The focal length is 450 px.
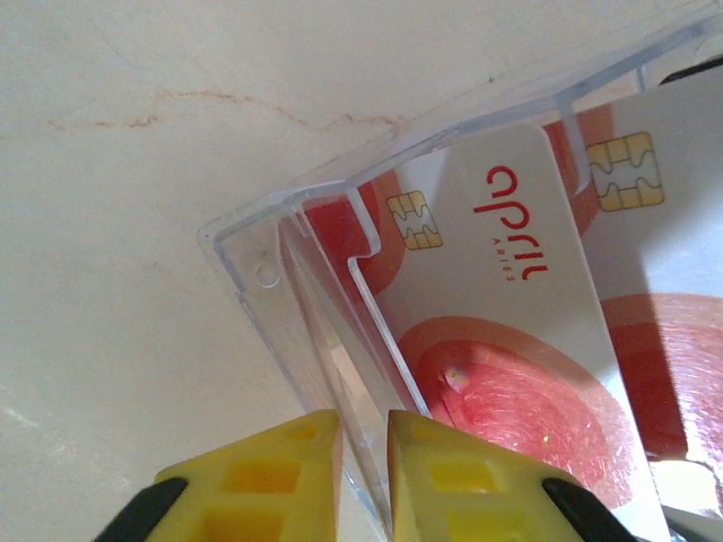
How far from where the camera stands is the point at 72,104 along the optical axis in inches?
4.03

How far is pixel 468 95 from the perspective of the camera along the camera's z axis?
0.424 ft

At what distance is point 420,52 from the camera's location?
0.123 metres

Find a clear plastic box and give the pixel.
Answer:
[271, 254]

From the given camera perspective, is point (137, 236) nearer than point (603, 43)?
Yes

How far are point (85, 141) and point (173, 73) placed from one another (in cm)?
2.6

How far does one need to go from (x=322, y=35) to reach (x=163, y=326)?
3.45 inches

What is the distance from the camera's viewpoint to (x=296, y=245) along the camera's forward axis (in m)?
0.122

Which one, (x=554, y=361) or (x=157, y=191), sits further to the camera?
(x=157, y=191)

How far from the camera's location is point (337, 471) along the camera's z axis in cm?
8.0

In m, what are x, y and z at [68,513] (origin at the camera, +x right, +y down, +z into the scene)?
(-0.080, 0.067, 0.121)

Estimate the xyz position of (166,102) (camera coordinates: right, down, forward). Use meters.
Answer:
(-0.047, -0.041, 0.108)

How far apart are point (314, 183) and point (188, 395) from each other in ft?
0.226

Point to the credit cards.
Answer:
(497, 305)

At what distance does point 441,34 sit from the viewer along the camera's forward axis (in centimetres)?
12.3

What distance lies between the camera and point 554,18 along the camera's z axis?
0.433ft

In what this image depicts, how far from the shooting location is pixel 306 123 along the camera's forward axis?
118 mm

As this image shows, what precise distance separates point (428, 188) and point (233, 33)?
71mm
